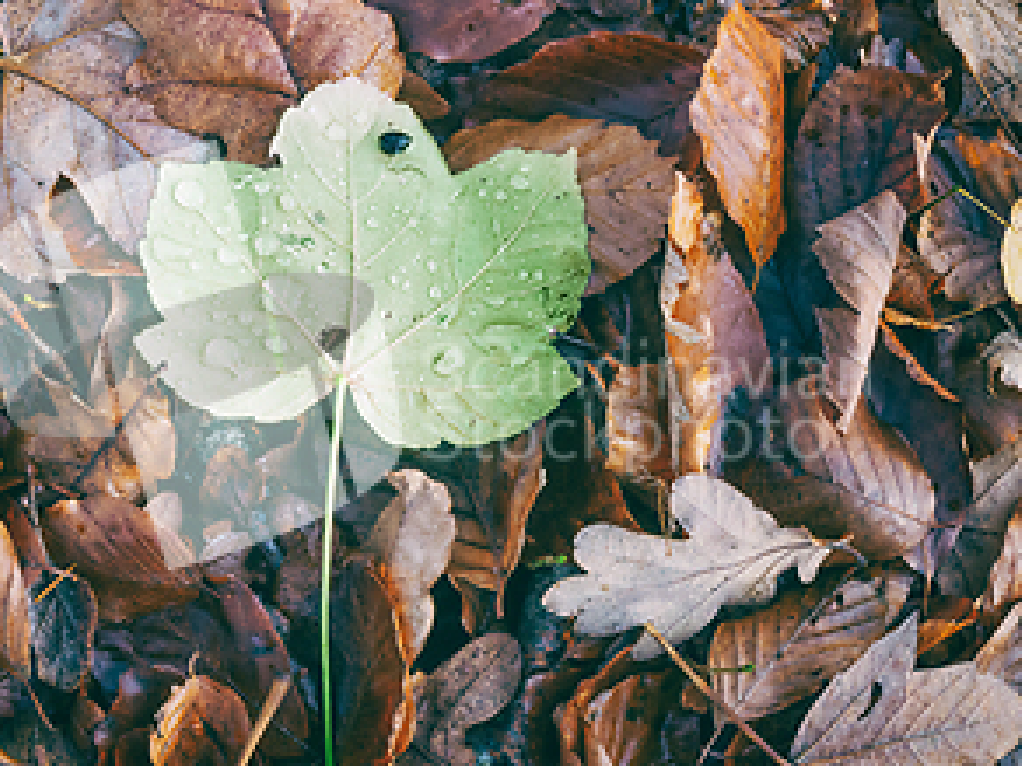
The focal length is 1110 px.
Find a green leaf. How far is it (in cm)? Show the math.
Pixel: (369, 278)
Edges: (141, 257), (582, 288)
Size in pixels = √((582 − 141)² + (288 − 257)²) = 442 px
Physical size ≈ 10.9 cm
Distance = focal length × physical size ÷ size in pixels = 1110 × 10.9 ÷ 442 = 27.4 cm
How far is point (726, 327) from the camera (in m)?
0.28
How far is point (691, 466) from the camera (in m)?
0.27
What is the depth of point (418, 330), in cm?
27.7
